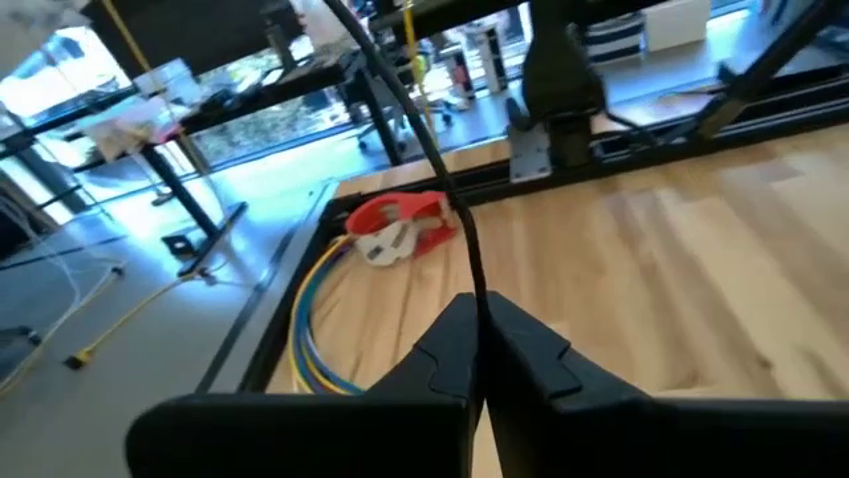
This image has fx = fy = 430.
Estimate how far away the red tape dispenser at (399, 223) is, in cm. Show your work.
Physical span ≈ 9.0 cm
Edges: (390, 192), (409, 256)
Span in pixels = √((409 - 390)² + (256 - 192)²) = 67 px
Depth = focal length · physical span / span in pixels = 430 · 9.0 / 67 = 57.8 cm
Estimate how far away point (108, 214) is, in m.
3.980
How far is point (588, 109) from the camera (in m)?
0.503
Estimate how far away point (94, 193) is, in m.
3.958
